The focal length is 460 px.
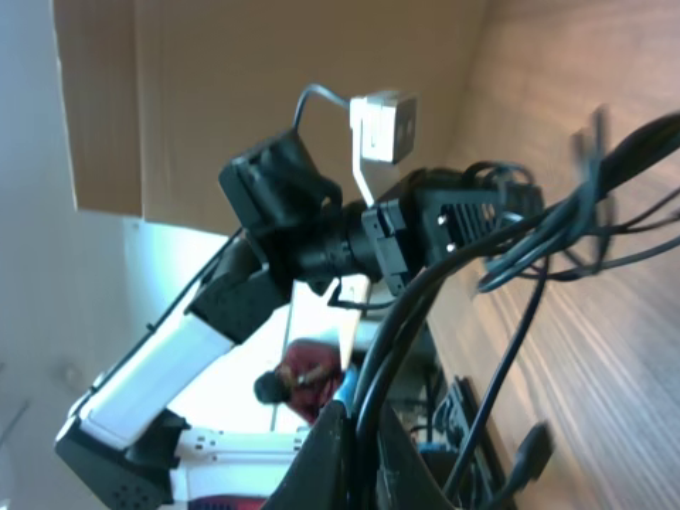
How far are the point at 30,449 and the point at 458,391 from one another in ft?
14.101

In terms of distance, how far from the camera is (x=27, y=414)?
3577 mm

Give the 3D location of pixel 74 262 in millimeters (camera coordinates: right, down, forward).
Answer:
(-1721, 51, 3047)

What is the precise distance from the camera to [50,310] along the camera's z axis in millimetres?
3215

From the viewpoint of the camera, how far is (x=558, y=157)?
486 mm

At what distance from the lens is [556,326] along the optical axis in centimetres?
44.8

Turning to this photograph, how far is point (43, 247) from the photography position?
2990 millimetres

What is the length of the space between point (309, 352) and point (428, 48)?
88.45 inches

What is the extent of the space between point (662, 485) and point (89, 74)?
102.0cm

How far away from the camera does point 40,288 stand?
10.284 ft

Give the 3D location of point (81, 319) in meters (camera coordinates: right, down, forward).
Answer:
(-1.780, 0.446, 3.238)

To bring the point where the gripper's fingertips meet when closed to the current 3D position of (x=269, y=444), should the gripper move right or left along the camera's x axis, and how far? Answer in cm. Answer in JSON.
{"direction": "left", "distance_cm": 7.8}

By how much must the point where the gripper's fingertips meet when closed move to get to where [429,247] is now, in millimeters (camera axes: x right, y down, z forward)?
(57, -40, 215)

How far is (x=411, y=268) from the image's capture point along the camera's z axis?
307 millimetres

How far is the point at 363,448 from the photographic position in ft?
0.253

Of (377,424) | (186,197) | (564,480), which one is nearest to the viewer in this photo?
(377,424)

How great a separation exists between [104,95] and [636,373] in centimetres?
95.7

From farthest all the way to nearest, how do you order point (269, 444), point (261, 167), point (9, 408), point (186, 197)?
point (9, 408) > point (186, 197) > point (269, 444) > point (261, 167)

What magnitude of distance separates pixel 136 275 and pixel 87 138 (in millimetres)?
2344

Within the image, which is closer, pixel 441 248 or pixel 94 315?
pixel 441 248

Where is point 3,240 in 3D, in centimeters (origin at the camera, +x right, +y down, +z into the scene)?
(-211.3, -9.3, 296.4)

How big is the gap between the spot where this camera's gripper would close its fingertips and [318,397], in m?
2.733

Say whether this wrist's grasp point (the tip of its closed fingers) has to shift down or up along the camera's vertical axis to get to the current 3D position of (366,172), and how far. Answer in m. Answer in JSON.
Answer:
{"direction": "up", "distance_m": 0.091}

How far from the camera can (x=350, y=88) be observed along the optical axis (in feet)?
2.781

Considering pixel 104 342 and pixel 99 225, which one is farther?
pixel 104 342

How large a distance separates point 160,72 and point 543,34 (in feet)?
2.172

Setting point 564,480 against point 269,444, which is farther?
point 269,444
